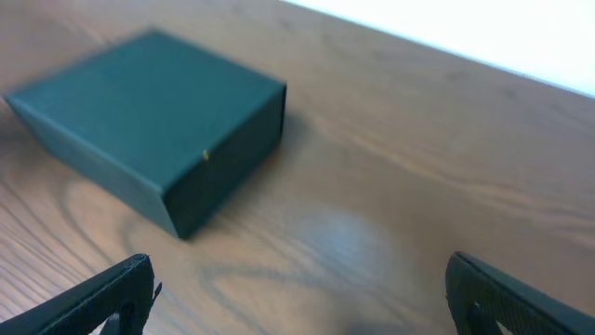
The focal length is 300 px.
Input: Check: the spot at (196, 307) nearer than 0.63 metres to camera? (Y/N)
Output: Y.
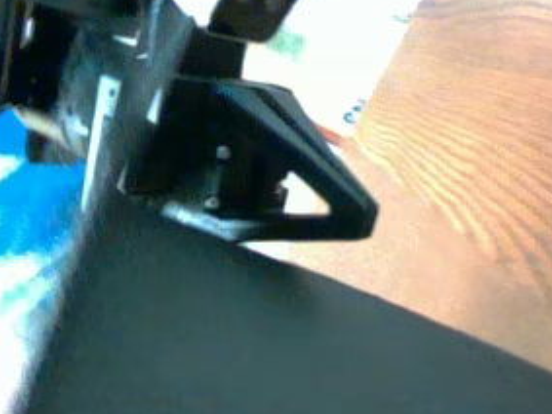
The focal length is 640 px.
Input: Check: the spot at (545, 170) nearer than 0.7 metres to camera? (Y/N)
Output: Y.
